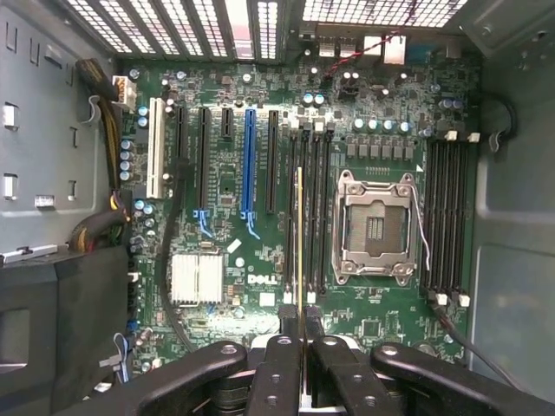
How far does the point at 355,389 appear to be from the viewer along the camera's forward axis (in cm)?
8.0

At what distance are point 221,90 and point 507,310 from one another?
0.300 meters

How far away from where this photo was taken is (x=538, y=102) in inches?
9.64

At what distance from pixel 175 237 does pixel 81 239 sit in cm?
8.4

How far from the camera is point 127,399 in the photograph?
7.7cm

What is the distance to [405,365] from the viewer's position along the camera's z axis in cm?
9.4

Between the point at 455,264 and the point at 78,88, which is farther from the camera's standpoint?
the point at 455,264

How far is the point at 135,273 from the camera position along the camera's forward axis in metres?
0.305

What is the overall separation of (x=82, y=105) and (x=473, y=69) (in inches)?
13.13

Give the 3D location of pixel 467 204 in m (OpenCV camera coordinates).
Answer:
(0.174, -0.007, 0.309)

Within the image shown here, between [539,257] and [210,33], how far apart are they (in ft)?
0.942

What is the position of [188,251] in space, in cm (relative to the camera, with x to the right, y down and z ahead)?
(-7.9, 3.6, 30.8)

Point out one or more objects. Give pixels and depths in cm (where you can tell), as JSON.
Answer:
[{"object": "ram", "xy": [300, 234]}, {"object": "square processor socket", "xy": [375, 225], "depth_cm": 30.7}]

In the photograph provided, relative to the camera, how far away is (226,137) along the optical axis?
30.1cm

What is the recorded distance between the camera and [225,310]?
1.017ft

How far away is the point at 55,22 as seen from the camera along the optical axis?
0.218 m

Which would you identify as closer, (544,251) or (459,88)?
(544,251)
